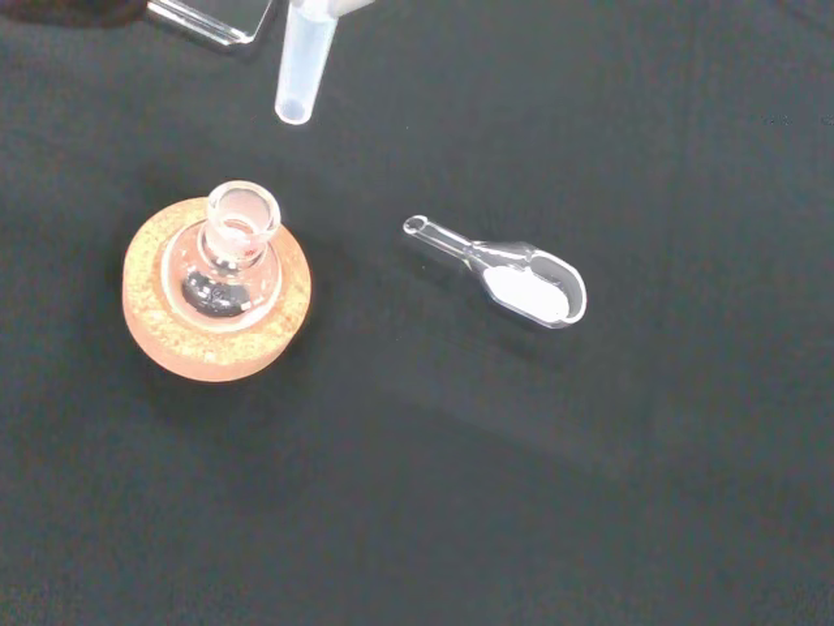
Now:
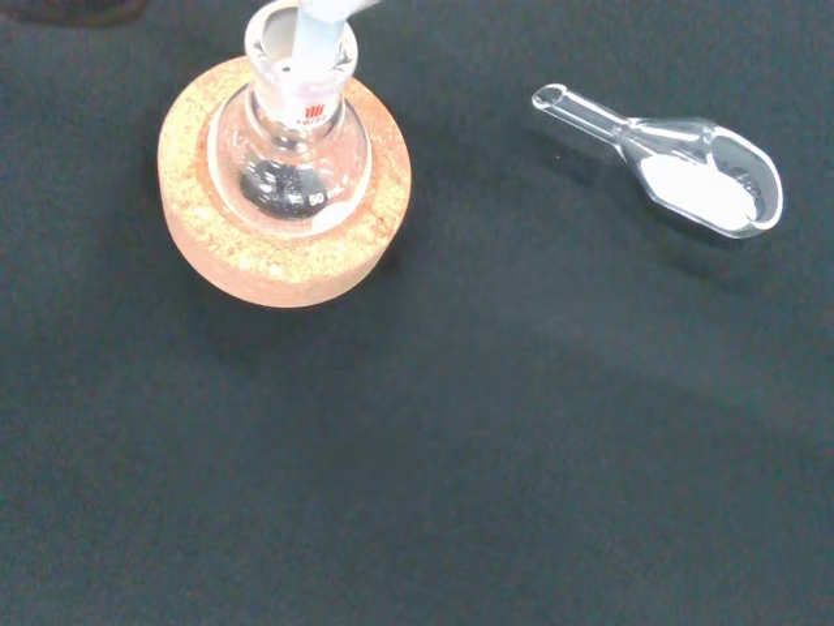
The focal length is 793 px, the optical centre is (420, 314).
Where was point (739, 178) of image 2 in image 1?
[555, 284]
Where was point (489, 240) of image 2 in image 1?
[370, 330]
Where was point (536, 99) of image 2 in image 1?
[406, 226]
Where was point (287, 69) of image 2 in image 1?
[224, 225]
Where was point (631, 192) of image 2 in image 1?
[478, 293]
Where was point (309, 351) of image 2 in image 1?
[232, 414]
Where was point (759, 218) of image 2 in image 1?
[569, 314]
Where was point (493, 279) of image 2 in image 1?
[372, 359]
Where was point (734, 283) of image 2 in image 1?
[552, 361]
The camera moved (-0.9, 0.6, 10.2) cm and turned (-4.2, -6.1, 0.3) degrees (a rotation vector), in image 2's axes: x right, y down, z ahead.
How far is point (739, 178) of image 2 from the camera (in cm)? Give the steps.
In image 1: (555, 284)
Lens distortion: small
With the camera's turn undone = (555, 284) rotated by (4.2, 6.1, -0.3) degrees = (645, 223)
Shift in x = 645 - 739 = -94 px
Pixels from centre = 645 - 420 = 225 px
Depth = (focal length * move right - pixels from centre * move ahead) / shift = (793 * (-0.9) - 225 * 10.2) / (-94) = (-713.7 - 2295) / (-94) = -3008.7 / (-94) = 32.0 cm
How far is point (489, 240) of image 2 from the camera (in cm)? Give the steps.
In image 1: (370, 330)
Lens distortion: small
With the camera's turn undone = (370, 330) rotated by (4.2, 6.1, -0.3) degrees = (454, 272)
Shift in x = 454 - 489 = -35 px
Pixels from centre = 454 - 420 = 34 px
Depth = (focal length * move right - pixels from centre * move ahead) / shift = (793 * (-0.9) - 34 * 10.2) / (-35) = (-713.7 - 346.8) / (-35) = -1060.5 / (-35) = 30.3 cm
